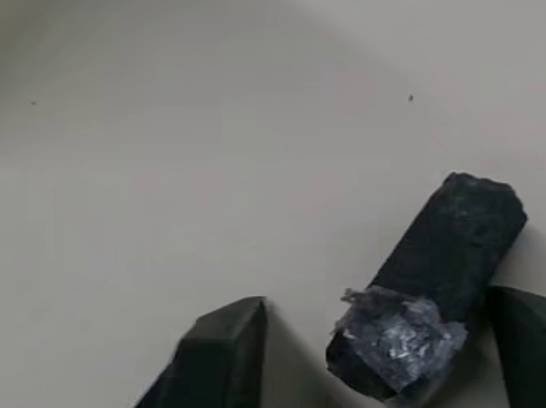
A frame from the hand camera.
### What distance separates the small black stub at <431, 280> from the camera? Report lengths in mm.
Approx. 88 millimetres

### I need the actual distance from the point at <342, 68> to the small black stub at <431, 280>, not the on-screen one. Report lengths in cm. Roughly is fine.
Approx. 5 centimetres

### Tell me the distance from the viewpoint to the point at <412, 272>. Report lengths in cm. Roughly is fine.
Approx. 9 centimetres

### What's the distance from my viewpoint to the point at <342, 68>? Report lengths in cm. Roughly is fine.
Approx. 12 centimetres

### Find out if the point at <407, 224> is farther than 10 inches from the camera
No

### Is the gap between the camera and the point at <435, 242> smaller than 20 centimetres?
Yes

